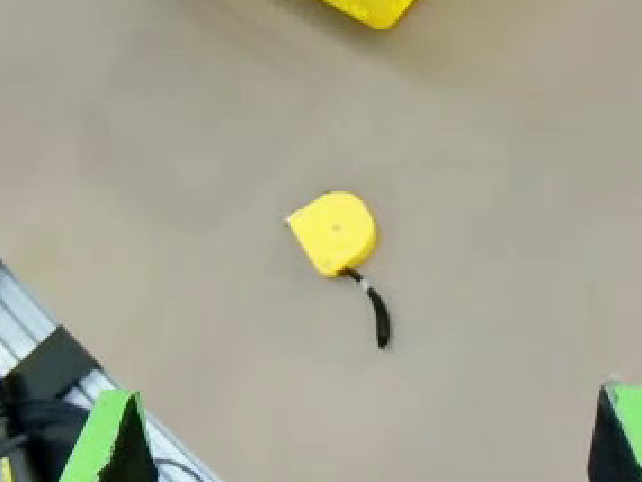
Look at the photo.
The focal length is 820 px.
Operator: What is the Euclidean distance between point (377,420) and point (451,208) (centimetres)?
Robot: That's roughly 17.4 centimetres.
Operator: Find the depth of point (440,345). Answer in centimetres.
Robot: Maybe 60.4 centimetres.
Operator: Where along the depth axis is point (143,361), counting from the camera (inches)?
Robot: 25.9 inches or so.
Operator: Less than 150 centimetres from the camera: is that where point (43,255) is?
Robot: Yes
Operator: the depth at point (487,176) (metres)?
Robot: I'd say 0.634 metres.
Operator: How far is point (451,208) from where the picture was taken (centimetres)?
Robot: Its depth is about 63.4 centimetres.
